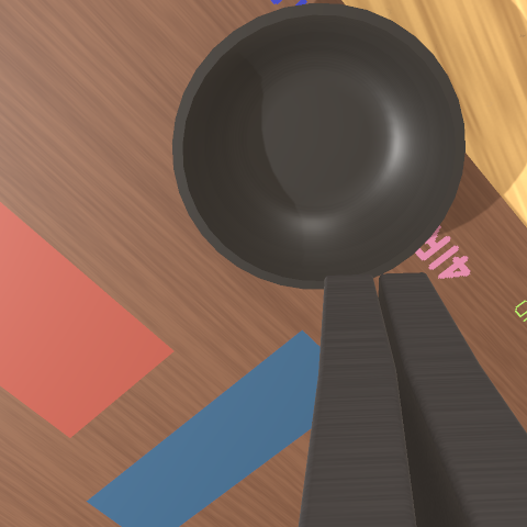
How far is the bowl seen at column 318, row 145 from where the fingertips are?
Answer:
127 millimetres
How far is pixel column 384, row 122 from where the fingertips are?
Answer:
128 millimetres
